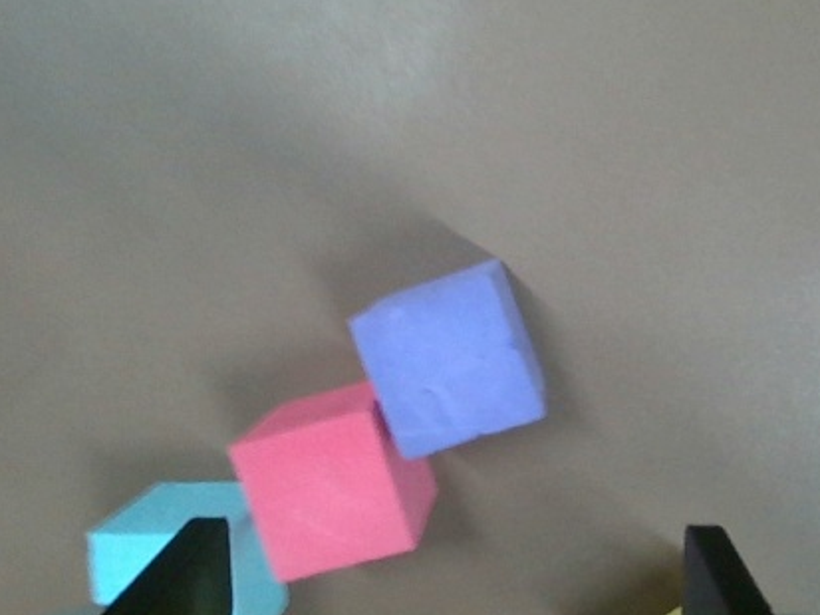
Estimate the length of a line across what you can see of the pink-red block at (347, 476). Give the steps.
Physical size ≈ 6.2 cm
Endpoints: (252, 512), (401, 457)
Apparent size = sqrt((401 - 252)^2 + (512 - 457)^2) = 159 px
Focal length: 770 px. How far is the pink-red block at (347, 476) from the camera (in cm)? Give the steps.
Distance from the camera = focal length * physical size / apparent size = 770 * 6.2 / 159 = 30.0 cm
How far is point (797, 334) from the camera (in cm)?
34.7
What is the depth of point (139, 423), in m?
0.37
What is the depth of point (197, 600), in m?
0.14
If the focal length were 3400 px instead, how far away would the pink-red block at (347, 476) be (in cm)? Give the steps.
Distance from the camera = focal length * physical size / apparent size = 3400 * 6.2 / 159 = 132.6 cm
